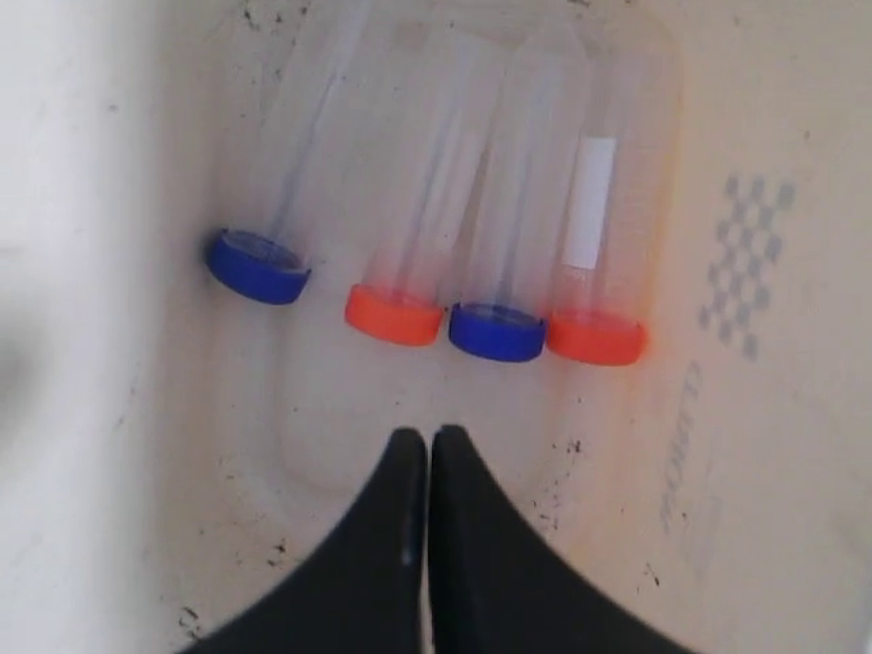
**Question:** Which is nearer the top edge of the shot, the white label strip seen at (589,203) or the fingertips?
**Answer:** The white label strip seen at (589,203)

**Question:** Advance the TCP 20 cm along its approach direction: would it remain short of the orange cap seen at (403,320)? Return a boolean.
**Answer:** False

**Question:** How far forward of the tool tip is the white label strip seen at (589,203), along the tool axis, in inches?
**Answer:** 5.5

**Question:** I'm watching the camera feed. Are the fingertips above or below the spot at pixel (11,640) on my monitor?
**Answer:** Above

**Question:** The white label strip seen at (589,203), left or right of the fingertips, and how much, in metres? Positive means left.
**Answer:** -0.059

